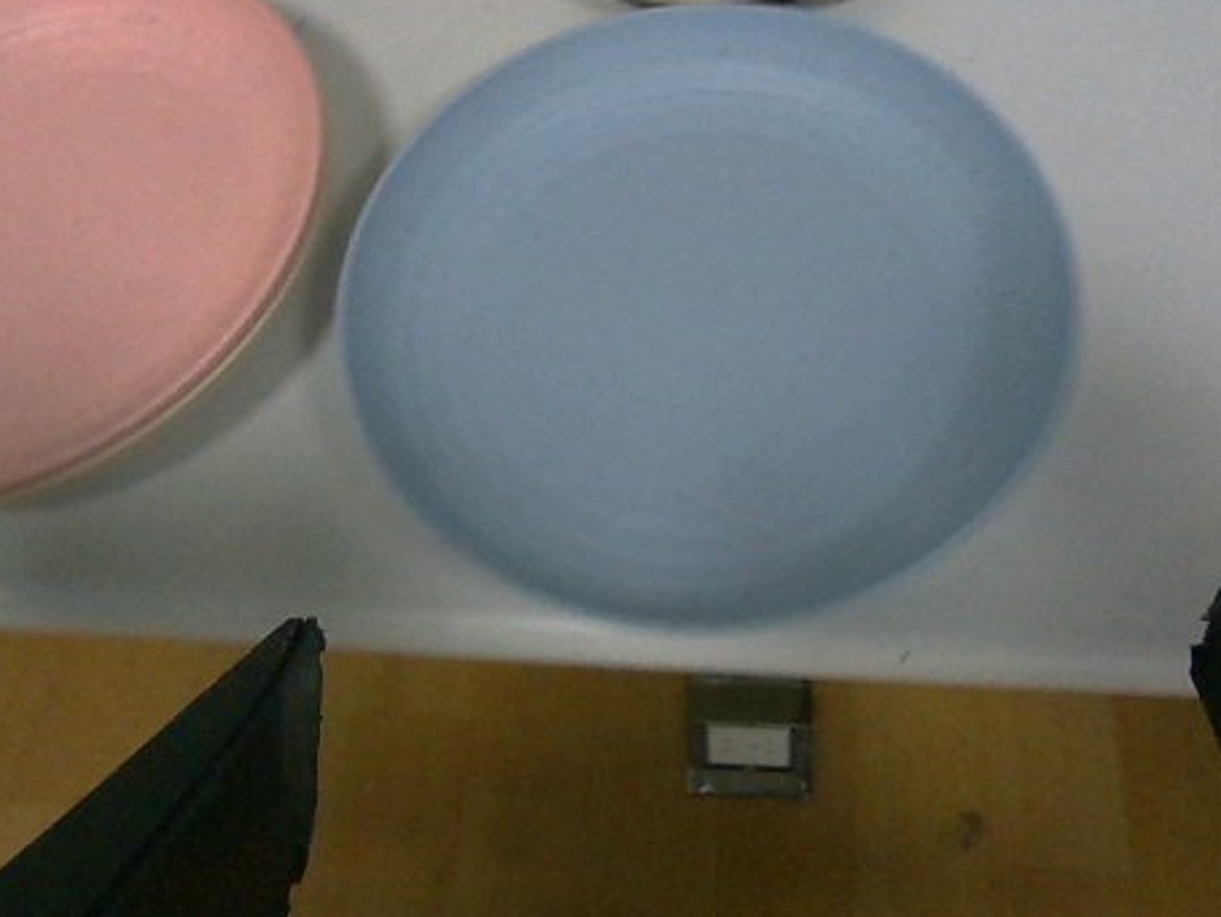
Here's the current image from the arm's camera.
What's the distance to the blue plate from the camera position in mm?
~351 mm

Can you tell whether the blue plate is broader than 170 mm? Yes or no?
yes

